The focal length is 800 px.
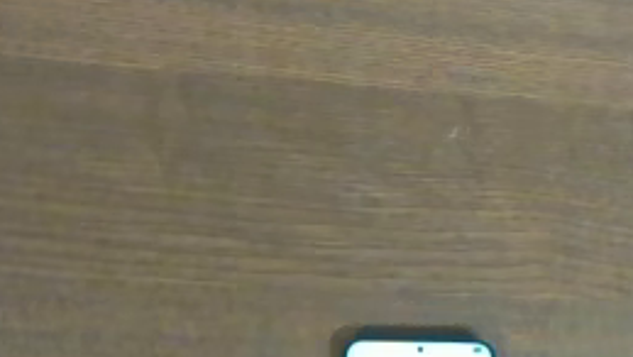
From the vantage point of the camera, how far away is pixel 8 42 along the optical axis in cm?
40.3

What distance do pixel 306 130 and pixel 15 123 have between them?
0.137m

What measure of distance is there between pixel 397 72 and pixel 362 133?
0.038 meters

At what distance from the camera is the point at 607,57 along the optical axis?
0.436 m

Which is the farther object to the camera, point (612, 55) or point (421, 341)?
point (612, 55)

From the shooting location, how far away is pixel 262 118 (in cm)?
40.7

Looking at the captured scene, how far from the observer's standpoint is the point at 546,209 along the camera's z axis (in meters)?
0.411

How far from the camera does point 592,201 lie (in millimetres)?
414

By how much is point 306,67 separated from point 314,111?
0.076 ft

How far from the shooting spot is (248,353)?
0.377m

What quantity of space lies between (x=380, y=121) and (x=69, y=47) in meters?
0.155

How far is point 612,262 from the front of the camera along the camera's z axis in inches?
16.03

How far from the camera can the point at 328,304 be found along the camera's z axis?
387 mm

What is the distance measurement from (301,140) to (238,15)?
71 mm

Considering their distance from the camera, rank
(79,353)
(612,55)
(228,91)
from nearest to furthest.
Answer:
(79,353) → (228,91) → (612,55)

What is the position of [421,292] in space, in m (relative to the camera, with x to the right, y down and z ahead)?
(0.053, 0.057, 0.393)

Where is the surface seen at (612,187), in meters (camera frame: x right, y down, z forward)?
(0.160, 0.004, 0.418)

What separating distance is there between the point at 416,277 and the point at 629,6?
0.200 meters

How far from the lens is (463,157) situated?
16.24 inches

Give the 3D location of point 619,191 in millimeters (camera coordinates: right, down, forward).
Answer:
(164, 7, 417)

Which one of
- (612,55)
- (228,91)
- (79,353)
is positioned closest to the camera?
(79,353)

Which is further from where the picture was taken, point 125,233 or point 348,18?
point 348,18
